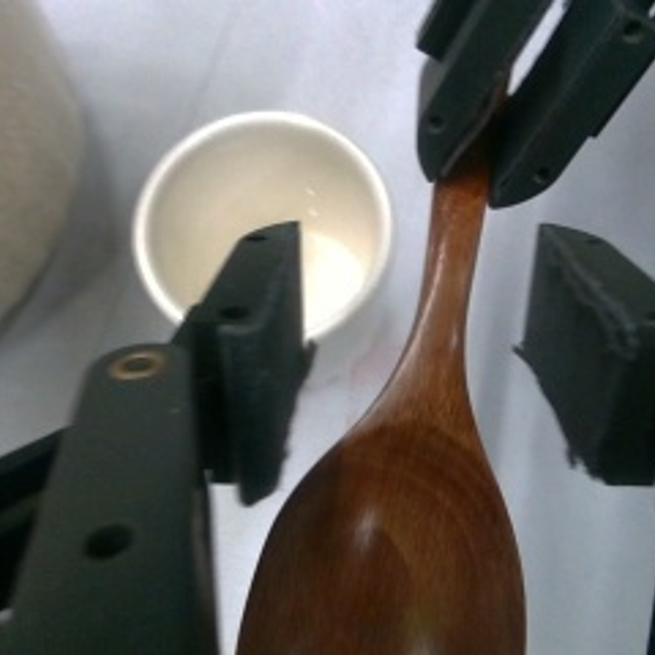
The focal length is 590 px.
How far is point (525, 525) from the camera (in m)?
0.194
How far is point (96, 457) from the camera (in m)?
0.060
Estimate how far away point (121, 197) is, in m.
0.219
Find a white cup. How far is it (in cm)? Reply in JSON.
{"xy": [263, 170], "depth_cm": 16.3}
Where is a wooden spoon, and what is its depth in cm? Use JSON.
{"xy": [386, 579], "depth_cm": 8.3}
